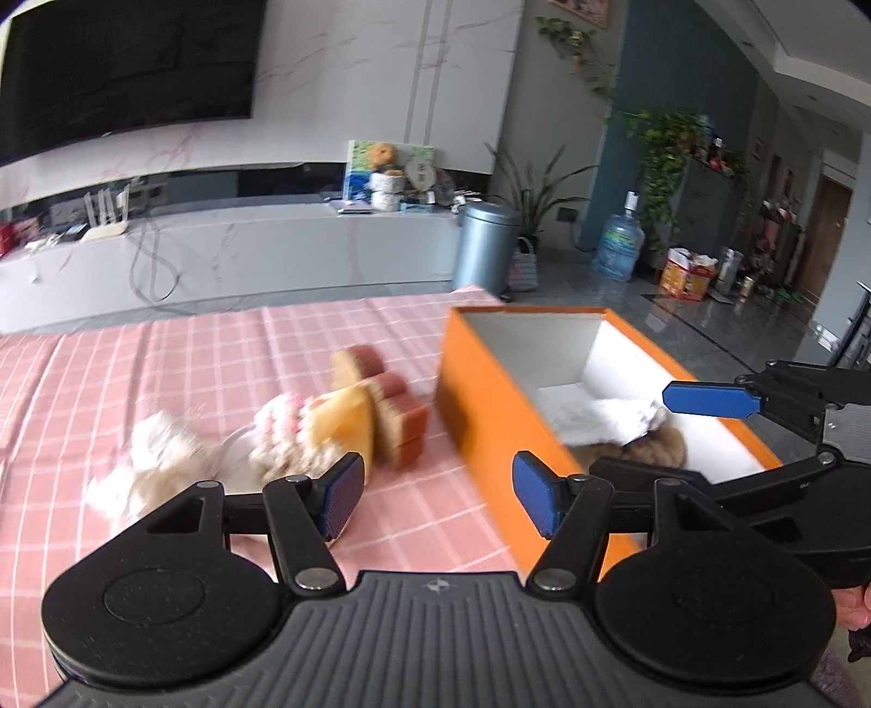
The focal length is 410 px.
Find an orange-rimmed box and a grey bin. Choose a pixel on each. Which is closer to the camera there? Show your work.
Orange-rimmed box: pixel (479, 382), depth: about 34.1 cm
Grey bin: pixel (491, 227), depth: about 155.7 cm
Compare the depths: 34.1 < 155.7
Answer: orange-rimmed box
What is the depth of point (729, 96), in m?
2.209
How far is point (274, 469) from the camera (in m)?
0.300
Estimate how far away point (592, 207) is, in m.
2.315
